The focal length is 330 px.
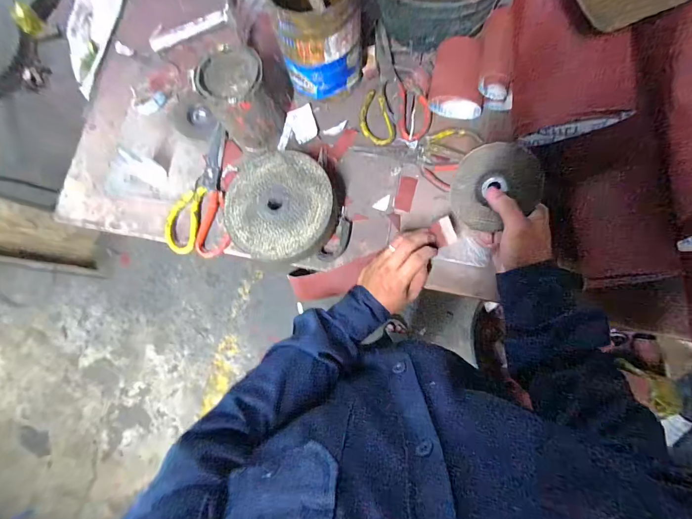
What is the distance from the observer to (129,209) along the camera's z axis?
56.1cm

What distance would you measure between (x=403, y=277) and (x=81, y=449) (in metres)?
1.746

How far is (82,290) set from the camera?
1585 millimetres

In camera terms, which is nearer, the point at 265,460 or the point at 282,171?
the point at 265,460

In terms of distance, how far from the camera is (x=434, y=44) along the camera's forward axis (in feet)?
1.783

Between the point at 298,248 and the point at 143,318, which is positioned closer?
the point at 298,248

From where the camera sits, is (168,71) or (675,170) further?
(168,71)

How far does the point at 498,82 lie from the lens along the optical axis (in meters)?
0.498

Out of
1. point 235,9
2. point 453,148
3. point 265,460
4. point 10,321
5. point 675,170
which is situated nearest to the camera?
point 265,460

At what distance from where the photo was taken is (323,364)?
15.72 inches

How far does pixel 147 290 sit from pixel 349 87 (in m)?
1.400

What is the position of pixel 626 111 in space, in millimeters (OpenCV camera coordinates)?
(335, -176, 396)

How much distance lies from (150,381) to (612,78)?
176.4cm

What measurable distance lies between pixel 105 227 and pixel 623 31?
771 mm

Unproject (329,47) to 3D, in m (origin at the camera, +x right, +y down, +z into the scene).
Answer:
(-0.022, -0.289, 0.450)

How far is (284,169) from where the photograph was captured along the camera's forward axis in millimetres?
493

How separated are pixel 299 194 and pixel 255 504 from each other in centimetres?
36.5

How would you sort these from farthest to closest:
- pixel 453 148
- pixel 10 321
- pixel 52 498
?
pixel 10 321 > pixel 52 498 > pixel 453 148

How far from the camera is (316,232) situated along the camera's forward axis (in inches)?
18.31

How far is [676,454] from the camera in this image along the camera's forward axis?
3.147 feet

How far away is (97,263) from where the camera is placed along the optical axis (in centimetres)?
153.4

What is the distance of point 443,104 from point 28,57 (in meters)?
2.440

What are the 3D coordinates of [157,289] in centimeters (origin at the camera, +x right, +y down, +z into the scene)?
(-86.4, 13.9, 151.8)
